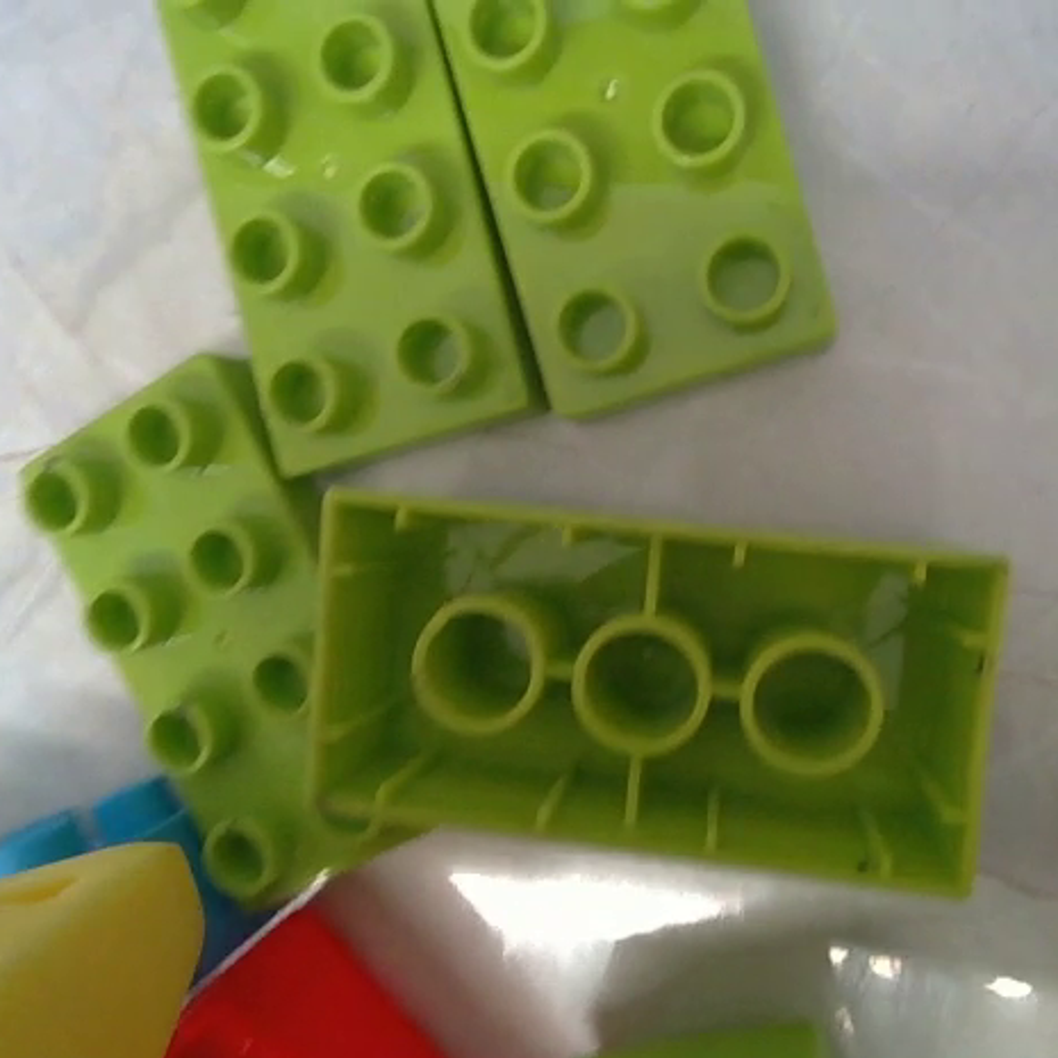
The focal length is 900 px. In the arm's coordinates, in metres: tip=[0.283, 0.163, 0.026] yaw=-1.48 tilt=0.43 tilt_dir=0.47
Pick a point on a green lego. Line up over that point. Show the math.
Green lego: pixel (813, 722)
Spot straight below the gripper: (662, 824)
Gap right in the picture ≈ 0.018 m
Gap up in the picture ≈ 0.016 m
Picture right, in the arm's axes = (cos(yaw), sin(yaw)) = (cos(-1.48), sin(-1.48)) = (0.091, -0.996)
Picture up, in the arm's axes = (-sin(yaw), cos(yaw)) = (0.996, 0.091)
Move = gap right × picture right + gap up × picture up = 0.018 × (0.091, -0.996) + 0.016 × (0.996, 0.091) = (0.018, -0.016) m
Goal = tip + move = (0.283, 0.163) + (0.018, -0.016) = (0.301, 0.147) m
Length of the move = √(0.018² + (-0.016)²) = 0.024 m
Already lined up (within 0.02 m)? 0.024 ≥ 0.02, so no
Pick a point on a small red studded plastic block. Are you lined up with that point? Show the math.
Small red studded plastic block: pixel (294, 1018)
Spot straight below the gripper: (662, 824)
Gap right in the picture ≈ -0.043 m
Gap up in the picture ≈ -0.021 m
Picture right, in the arm's axes = (cos(yaw), sin(yaw)) = (cos(-1.48), sin(-1.48)) = (0.091, -0.996)
Picture up, in the arm's axes = (-sin(yaw), cos(yaw)) = (0.996, 0.091)
Move = gap right × picture right + gap up × picture up = -0.043 × (0.091, -0.996) + (-0.021) × (0.996, 0.091) = (-0.025, 0.041) m
Goal = tip + move = (0.283, 0.163) + (-0.025, 0.041) = (0.258, 0.204) m
Length of the move = √((-0.025)² + 0.041²) = 0.048 m
Lined up (within 0.02 m)? 0.048 ≥ 0.02, so no
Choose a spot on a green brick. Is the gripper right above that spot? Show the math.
Green brick: pixel (622, 114)
Spot straight below the gripper: (662, 824)
Gap right in the picture ≈ -0.002 m
Gap up in the picture ≈ 0.080 m
Picture right, in the arm's axes = (cos(yaw), sin(yaw)) = (cos(-1.48), sin(-1.48)) = (0.091, -0.996)
Picture up, in the arm's axes = (-sin(yaw), cos(yaw)) = (0.996, 0.091)
Move = gap right × picture right + gap up × picture up = -0.002 × (0.091, -0.996) + 0.080 × (0.996, 0.091) = (0.079, 0.009) m
Goal = tip + move = (0.283, 0.163) + (0.079, 0.009) = (0.362, 0.172) m
Length of the move = √(0.079² + 0.009²) = 0.080 m
Lined up (within 0.02 m)? 0.080 ≥ 0.02, so no
